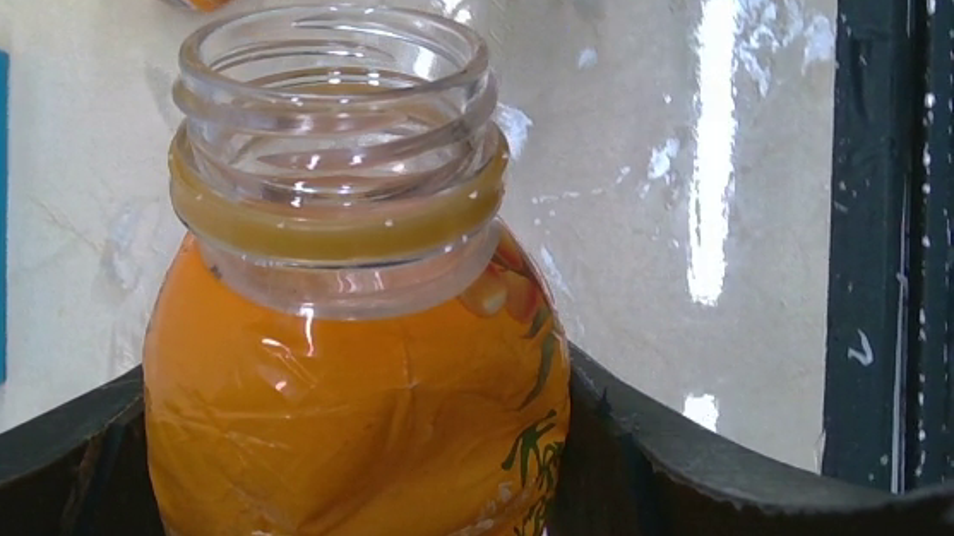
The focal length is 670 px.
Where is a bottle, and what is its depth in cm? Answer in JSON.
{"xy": [358, 362], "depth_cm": 7.2}
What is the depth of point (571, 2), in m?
0.318
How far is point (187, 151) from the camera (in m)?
0.071
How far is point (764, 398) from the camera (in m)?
0.291
